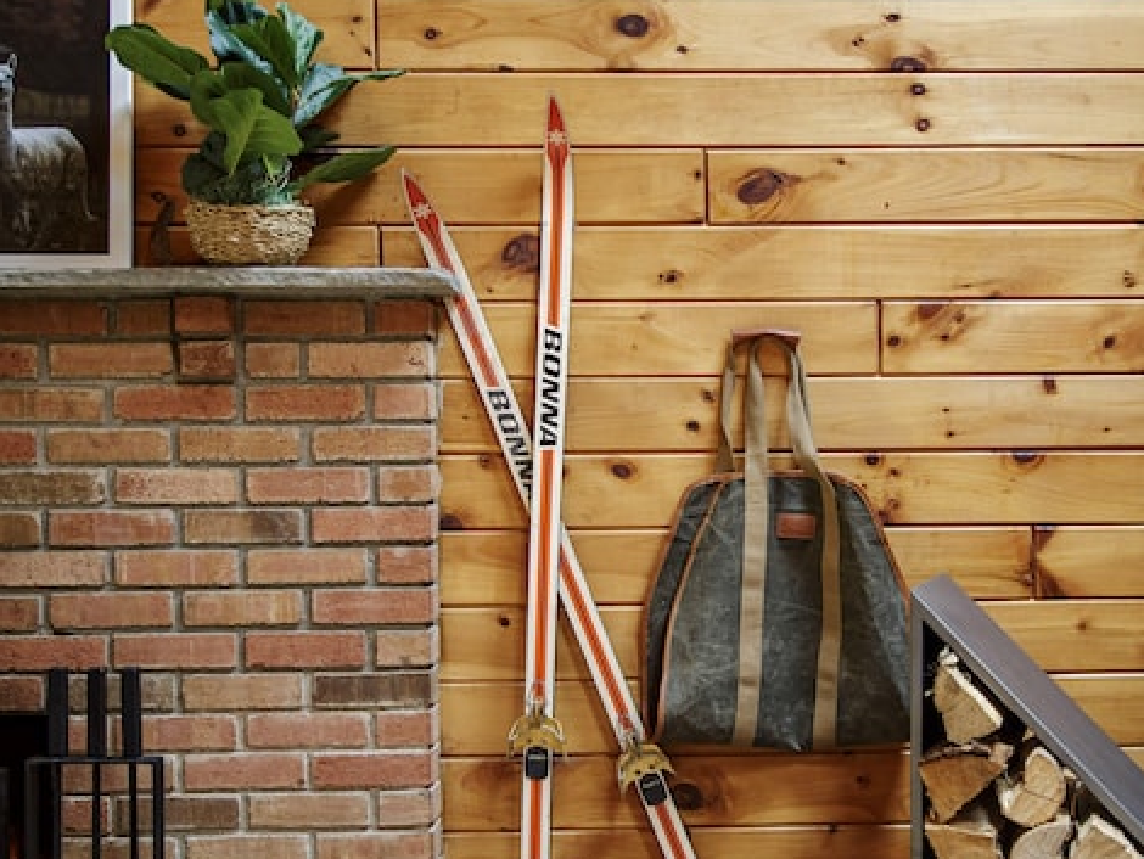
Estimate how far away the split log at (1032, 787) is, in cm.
173.3
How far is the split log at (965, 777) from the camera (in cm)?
179.2
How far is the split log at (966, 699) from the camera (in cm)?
177.1
